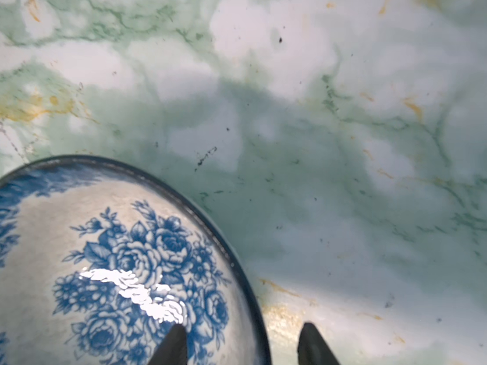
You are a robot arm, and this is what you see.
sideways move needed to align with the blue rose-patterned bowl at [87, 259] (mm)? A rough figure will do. 68 to the left
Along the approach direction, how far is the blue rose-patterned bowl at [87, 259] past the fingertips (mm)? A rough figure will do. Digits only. 40
